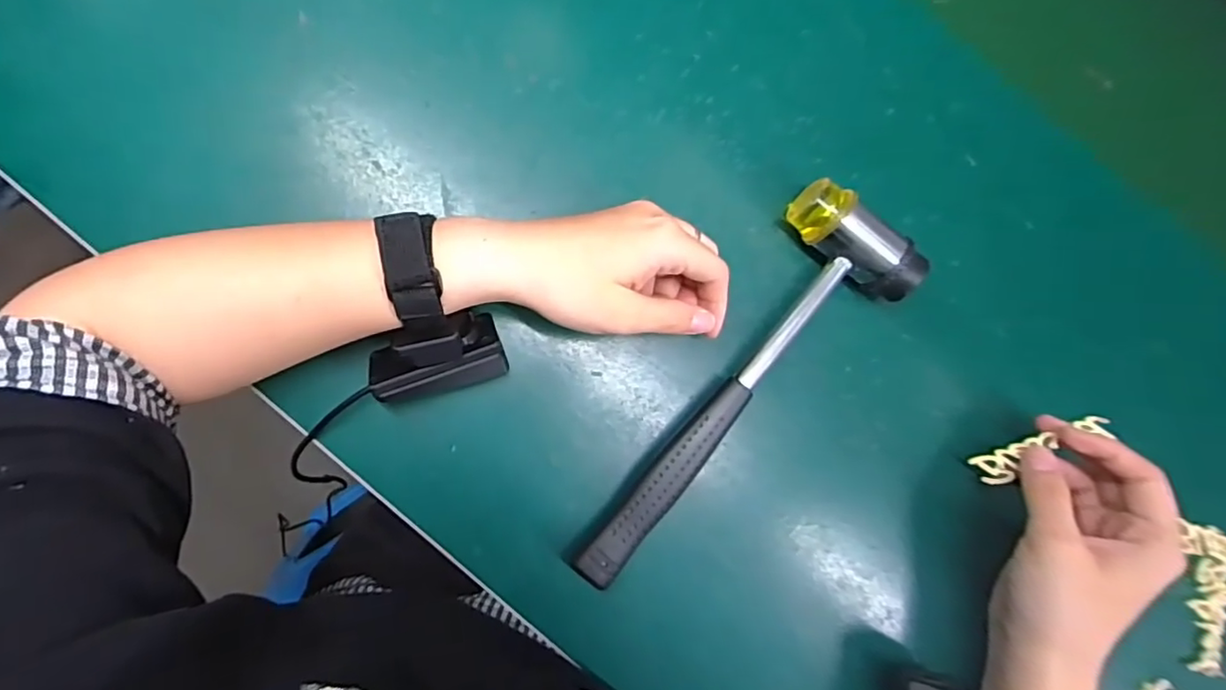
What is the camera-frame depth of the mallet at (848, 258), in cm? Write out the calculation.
Opposite edges: (572, 568), (905, 235)
Physical span across the line of sight ≈ 26.0 cm
Span in pixels = √((905 - 572)² + (568 - 235)²) = 471 px
Focal length ≈ 600 px
Distance from the camera = focal length × physical span / span in pixels = 600 × 26.0 / 471 = 33.1 cm
